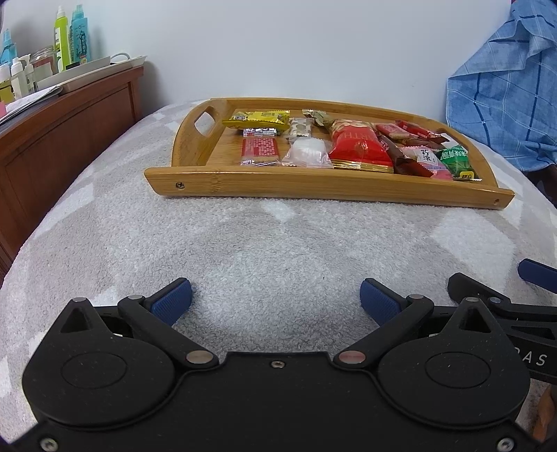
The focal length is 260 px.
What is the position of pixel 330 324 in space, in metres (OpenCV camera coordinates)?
(0.030, 0.059, 0.136)

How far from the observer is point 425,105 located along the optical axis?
1.938 ft

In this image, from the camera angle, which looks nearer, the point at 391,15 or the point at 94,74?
the point at 94,74

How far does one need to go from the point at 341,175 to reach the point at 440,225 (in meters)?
0.10

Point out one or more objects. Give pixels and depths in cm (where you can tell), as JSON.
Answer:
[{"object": "white round sweet", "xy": [308, 152], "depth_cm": 22.9}, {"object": "red-printed clear packet", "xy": [260, 151]}, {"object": "yellow bar", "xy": [256, 119], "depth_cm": 28.1}, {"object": "green packet", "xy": [456, 162], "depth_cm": 23.1}, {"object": "brown wooden cabinet", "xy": [59, 138]}, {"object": "bamboo tray", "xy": [327, 189], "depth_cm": 20.7}]

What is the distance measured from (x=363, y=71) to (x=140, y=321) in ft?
2.22

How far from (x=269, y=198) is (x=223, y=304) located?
3.99 inches

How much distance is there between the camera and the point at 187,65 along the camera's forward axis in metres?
0.54

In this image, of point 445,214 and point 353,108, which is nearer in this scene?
point 445,214

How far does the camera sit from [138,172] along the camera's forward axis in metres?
0.27

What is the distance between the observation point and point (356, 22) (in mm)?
469

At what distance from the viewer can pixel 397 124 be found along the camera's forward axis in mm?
360

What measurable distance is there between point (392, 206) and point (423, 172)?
0.143ft

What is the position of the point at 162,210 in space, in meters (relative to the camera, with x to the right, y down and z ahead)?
(-0.099, -0.008, 0.208)

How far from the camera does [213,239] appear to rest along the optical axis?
0.18m

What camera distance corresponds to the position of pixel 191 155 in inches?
9.05

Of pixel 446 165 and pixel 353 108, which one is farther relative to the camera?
pixel 353 108

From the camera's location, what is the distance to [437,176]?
21.4 centimetres
